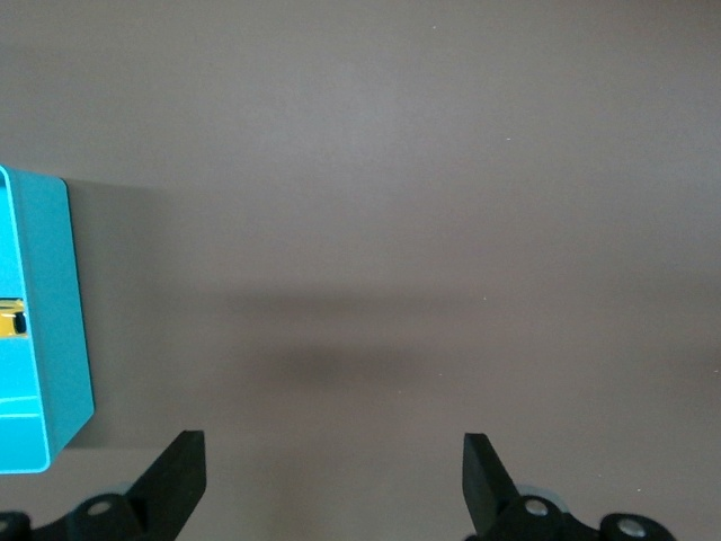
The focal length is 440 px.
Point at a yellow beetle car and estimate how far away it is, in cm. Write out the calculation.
Pixel: (14, 326)
Endpoints: (13, 299), (13, 336)
Size in the image = 336 - 299 = 37 px
True size ~ 4.5 cm
Depth = focal length * true size / size in the image = 440 * 4.5 / 37 = 53.5 cm
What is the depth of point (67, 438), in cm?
49.3
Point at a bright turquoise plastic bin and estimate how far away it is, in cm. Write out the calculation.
Pixel: (46, 393)
Endpoints: (46, 176), (46, 468)
Size in the image = 468 - 176 = 292 px
True size ~ 31.3 cm
Depth = focal length * true size / size in the image = 440 * 31.3 / 292 = 47.2 cm
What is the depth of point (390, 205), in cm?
52.4
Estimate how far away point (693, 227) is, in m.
0.546
